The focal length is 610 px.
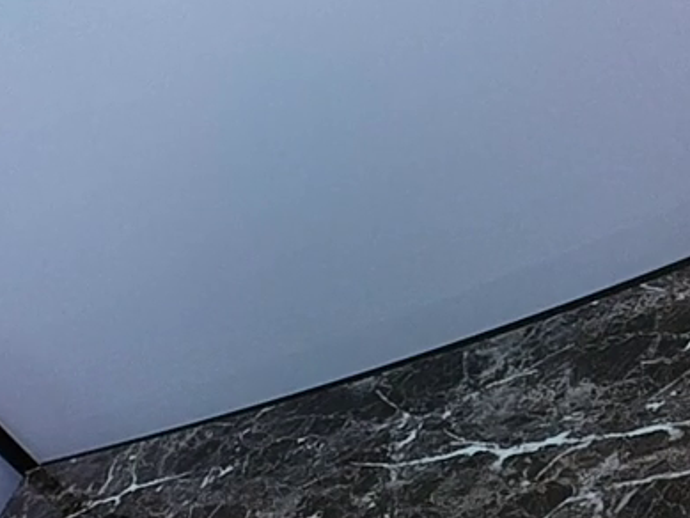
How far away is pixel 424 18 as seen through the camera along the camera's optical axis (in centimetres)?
45.0

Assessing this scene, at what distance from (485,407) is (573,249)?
0.543 ft

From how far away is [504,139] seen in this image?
0.49m

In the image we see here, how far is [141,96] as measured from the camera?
0.54 meters

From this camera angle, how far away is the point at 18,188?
626mm

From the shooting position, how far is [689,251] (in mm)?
499

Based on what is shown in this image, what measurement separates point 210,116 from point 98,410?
49.4 centimetres

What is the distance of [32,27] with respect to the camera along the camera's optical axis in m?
0.52

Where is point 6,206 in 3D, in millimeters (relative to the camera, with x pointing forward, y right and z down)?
(645, -402, -60)

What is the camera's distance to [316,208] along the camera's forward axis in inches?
22.07

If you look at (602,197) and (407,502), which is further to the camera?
(602,197)

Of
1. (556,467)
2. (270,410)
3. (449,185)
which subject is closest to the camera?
(556,467)

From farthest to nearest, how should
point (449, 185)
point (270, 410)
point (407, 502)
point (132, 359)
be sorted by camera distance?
point (132, 359), point (270, 410), point (449, 185), point (407, 502)

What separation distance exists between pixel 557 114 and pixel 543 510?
0.31 m

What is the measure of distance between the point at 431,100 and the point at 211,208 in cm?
23.8

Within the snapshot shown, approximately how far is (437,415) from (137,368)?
40.9 centimetres

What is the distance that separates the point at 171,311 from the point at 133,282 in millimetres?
53

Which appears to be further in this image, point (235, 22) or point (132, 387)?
point (132, 387)

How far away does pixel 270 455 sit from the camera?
0.59 meters

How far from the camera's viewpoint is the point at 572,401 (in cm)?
43.5

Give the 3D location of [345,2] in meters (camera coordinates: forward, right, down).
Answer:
(0.456, -0.003, -0.204)

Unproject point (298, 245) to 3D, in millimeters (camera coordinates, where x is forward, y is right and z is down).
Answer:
(585, -44, -13)

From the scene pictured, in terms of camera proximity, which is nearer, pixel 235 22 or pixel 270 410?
pixel 235 22
